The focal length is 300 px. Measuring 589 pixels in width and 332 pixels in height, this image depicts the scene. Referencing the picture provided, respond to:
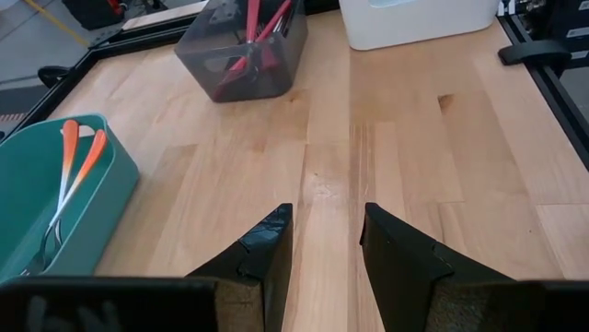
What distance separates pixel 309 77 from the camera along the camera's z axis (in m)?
0.401

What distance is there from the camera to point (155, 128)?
41.9 cm

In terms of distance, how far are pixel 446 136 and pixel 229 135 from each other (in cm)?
24.3

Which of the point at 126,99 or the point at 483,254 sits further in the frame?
the point at 126,99

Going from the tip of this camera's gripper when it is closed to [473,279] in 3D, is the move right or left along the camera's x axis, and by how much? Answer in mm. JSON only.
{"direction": "right", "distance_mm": 23}

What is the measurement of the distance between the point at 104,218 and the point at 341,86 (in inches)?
11.94

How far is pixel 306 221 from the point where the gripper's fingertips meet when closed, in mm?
159

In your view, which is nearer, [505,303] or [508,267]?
[505,303]

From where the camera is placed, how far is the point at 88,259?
0.920 ft

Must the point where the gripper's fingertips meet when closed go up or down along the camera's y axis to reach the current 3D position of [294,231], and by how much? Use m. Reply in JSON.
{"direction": "down", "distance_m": 0.036}

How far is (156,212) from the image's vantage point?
1.048ft

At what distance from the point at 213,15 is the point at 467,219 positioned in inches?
17.25

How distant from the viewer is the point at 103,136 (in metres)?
0.308

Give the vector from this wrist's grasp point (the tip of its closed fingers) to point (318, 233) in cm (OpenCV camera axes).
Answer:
(0.9, 3.6, 14.7)

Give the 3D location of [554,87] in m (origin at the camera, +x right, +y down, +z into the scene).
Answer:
(0.252, -0.080, 0.288)

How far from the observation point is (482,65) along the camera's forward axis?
1.090ft

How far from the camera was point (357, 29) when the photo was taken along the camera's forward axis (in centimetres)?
38.8

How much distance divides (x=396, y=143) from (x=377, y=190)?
0.058 meters

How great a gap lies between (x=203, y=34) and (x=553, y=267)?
1.503ft

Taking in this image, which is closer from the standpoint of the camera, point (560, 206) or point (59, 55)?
point (560, 206)

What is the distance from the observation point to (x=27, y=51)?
349.8cm

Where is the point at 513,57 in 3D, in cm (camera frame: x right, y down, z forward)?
(23.4, -12.0, 31.7)

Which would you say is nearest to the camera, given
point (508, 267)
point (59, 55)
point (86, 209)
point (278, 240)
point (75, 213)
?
point (278, 240)

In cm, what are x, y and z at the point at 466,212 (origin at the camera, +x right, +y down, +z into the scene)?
(13.4, 3.5, 23.5)

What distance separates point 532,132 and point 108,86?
0.636m

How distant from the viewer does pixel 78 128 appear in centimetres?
33.5

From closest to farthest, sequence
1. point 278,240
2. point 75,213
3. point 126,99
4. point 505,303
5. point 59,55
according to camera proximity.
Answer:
point 505,303 < point 278,240 < point 75,213 < point 126,99 < point 59,55
